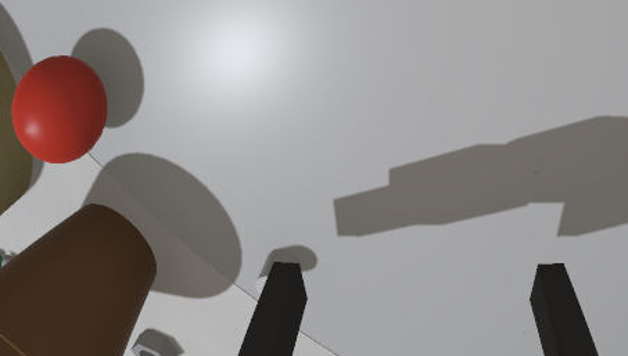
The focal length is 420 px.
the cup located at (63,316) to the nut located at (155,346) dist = 4.4 in
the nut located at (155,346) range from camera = 9.6 in
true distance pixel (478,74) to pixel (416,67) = 0.8 in
